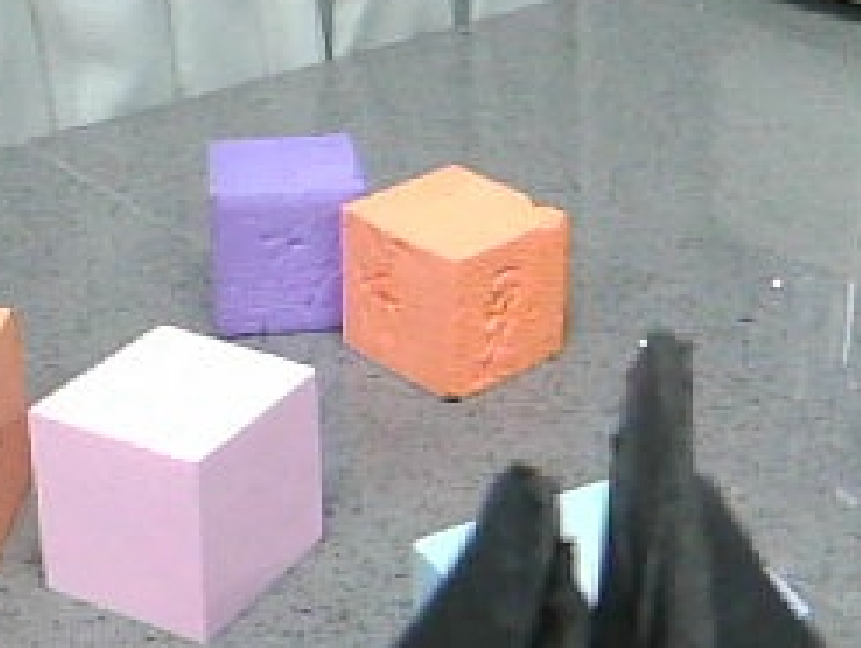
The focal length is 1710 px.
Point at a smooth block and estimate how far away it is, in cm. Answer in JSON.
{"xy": [180, 457], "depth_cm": 47.6}
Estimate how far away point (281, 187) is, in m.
0.65
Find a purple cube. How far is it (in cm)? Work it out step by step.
Position in the image: (274, 187)
Opposite edges: (288, 138), (288, 331)
Apparent span = 331 - 138 = 193 px
Real span ≈ 7.7 cm
Depth = focal length · real span / apparent span = 1710 · 7.7 / 193 = 68.2 cm
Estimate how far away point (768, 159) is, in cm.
84.6
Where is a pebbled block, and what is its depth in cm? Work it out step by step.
Position in the image: (460, 264)
Opposite edges: (348, 281), (565, 281)
Apparent span = 565 - 348 = 217 px
Real span ≈ 8.1 cm
Depth = focal length · real span / apparent span = 1710 · 8.1 / 217 = 63.8 cm
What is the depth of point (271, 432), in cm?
50.5
